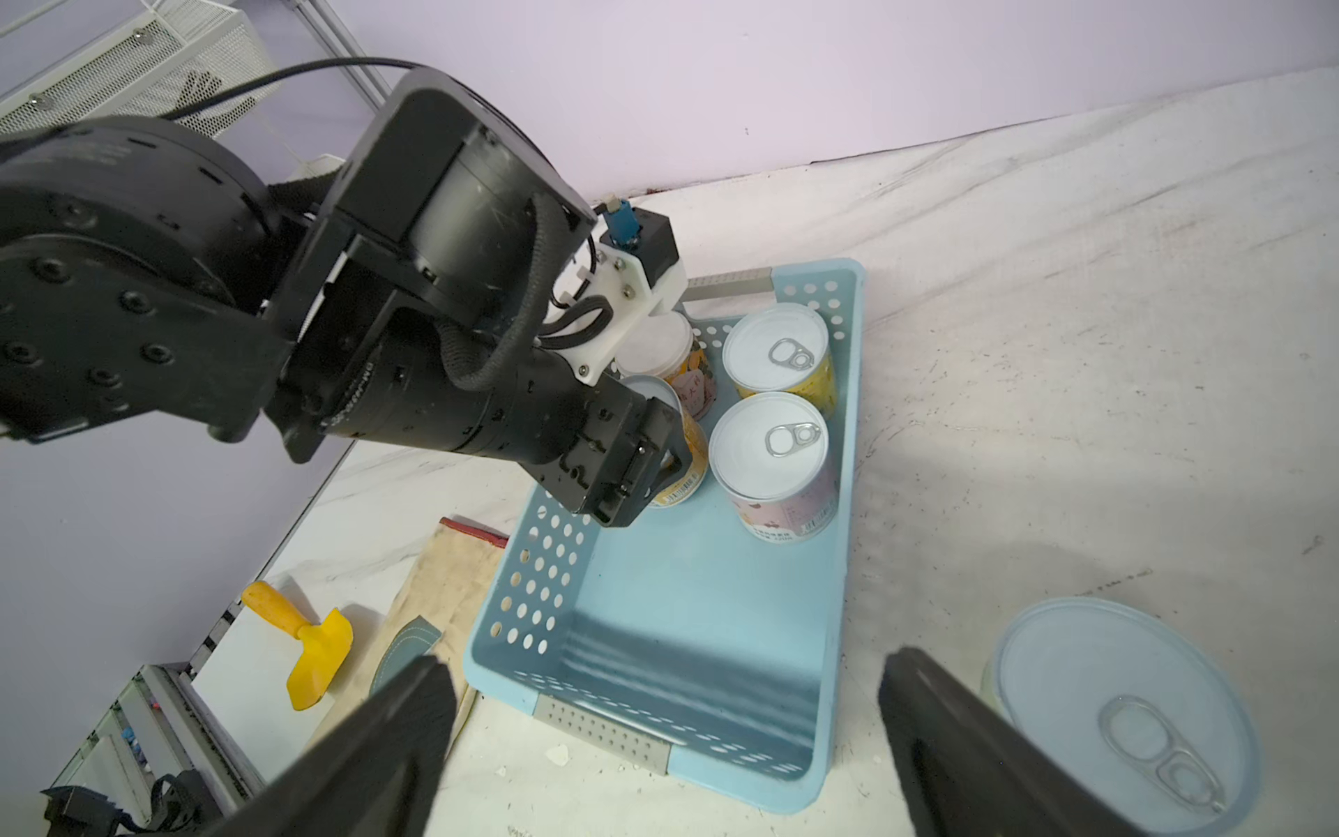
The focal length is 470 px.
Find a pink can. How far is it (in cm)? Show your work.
Pixel: (774, 469)
Endpoints: (719, 481), (829, 456)
Span in pixels = √((829 − 719)² + (481 − 456)²) = 113 px
Physical span ≈ 6.7 cm
Distance from the camera = focal length × physical span / span in pixels = 470 × 6.7 / 113 = 27.9 cm
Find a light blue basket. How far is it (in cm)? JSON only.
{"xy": [671, 623], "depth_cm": 32.4}
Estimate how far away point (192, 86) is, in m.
0.456
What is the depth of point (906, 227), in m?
0.428
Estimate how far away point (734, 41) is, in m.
0.464
